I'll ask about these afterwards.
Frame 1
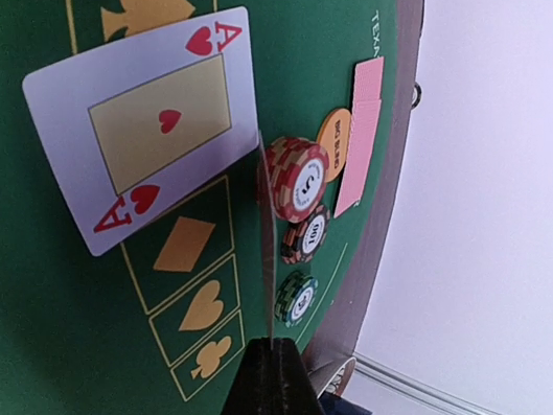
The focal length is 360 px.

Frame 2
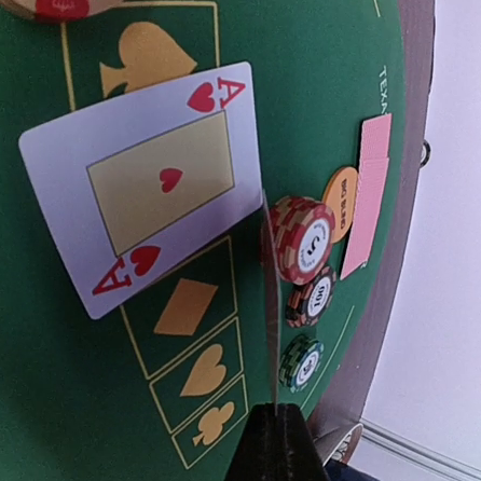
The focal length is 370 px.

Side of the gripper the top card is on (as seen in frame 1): left
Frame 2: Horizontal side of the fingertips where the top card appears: left
